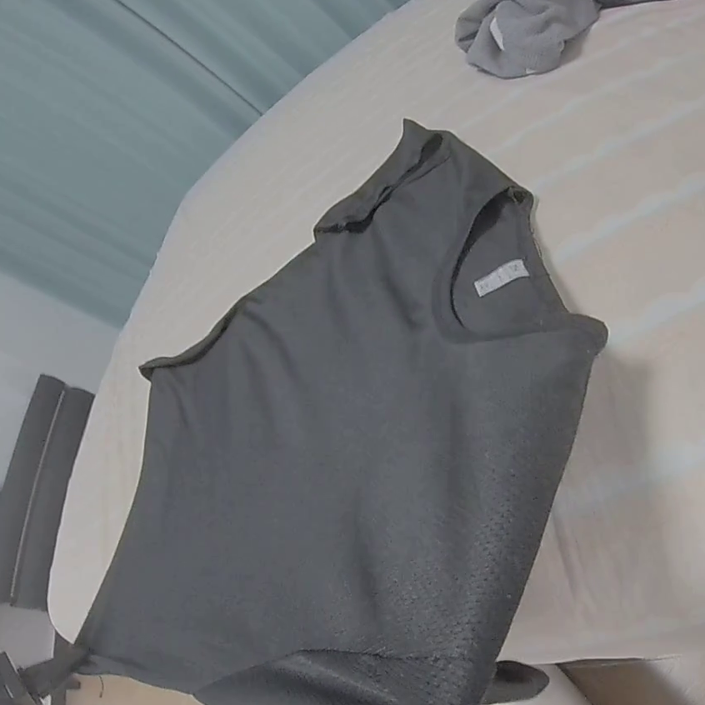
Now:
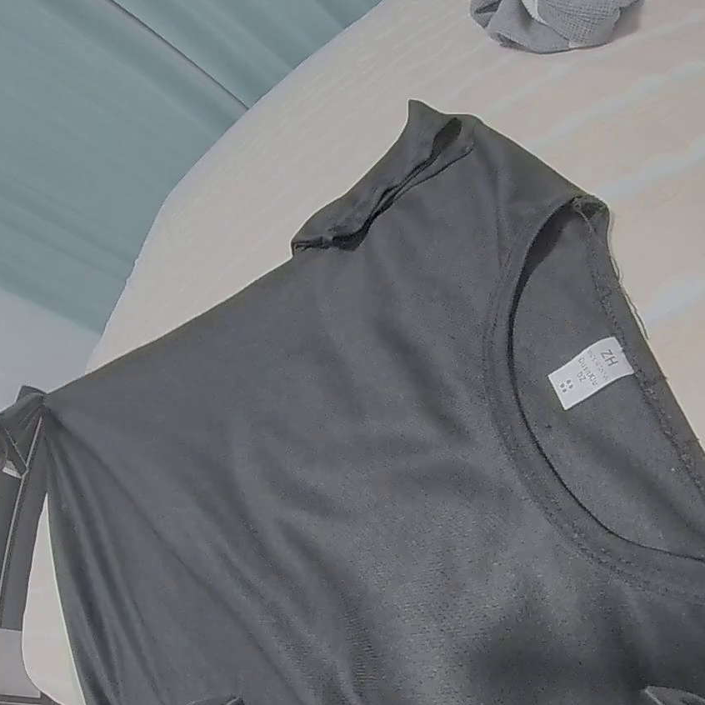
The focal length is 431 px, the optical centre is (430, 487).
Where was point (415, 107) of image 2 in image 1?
[408, 124]
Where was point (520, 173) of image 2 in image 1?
[476, 172]
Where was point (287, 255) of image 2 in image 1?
[311, 239]
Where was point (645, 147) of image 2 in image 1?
[564, 150]
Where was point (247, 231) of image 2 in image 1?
[271, 221]
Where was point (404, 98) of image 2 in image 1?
[400, 115]
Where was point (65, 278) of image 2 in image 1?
[83, 272]
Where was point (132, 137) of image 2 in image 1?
[150, 138]
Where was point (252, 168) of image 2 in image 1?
[271, 169]
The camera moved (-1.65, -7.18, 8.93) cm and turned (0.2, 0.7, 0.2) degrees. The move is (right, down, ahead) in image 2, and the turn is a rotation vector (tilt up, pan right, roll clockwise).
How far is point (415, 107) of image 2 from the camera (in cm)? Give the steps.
In image 1: (408, 124)
Lens distortion: too large to triangulate
Depth ≈ 26.8 cm
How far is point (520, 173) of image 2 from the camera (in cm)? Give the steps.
In image 1: (476, 172)
Lens distortion: too large to triangulate
Depth ≈ 20.2 cm
